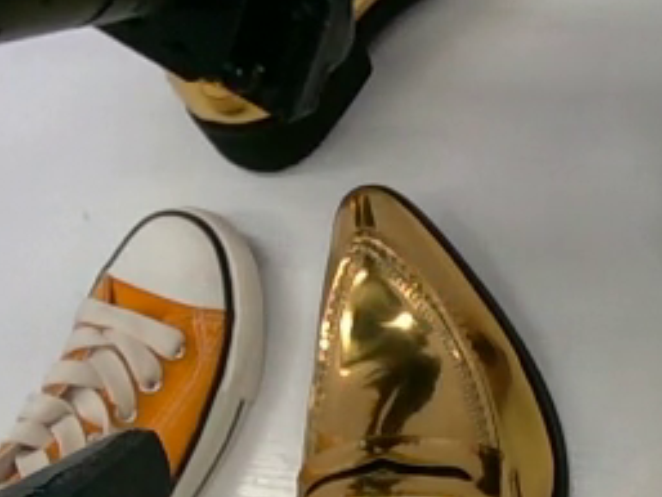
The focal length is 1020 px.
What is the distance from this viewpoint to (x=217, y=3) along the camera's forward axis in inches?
13.62

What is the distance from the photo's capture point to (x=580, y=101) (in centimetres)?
47.3

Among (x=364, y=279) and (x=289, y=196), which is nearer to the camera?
(x=364, y=279)

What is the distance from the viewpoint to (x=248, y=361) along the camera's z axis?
1.527 feet

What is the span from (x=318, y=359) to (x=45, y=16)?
0.191m

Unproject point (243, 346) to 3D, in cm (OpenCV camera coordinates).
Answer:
(-3.8, 4.4, 46.3)

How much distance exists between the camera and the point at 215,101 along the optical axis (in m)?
0.481

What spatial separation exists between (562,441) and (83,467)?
0.314 meters

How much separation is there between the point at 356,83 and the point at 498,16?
0.256 ft

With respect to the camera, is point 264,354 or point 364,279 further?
point 264,354

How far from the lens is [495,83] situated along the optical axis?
0.494 metres

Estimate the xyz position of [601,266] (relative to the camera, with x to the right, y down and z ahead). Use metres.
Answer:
(0.119, 0.008, 0.437)

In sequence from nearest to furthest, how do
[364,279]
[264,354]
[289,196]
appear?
[364,279], [264,354], [289,196]

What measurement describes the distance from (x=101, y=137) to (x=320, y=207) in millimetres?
141

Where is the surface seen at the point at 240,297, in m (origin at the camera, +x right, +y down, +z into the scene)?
(-0.039, 0.022, 0.467)

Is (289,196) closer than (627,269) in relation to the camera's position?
No

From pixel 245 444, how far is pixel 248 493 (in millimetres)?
23

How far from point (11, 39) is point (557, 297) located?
253 millimetres

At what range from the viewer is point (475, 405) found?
1.248 ft

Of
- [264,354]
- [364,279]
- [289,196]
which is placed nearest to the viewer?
[364,279]

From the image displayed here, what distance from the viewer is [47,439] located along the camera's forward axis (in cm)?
43.5

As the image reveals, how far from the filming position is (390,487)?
356 millimetres

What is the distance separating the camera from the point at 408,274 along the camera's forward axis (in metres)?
0.419
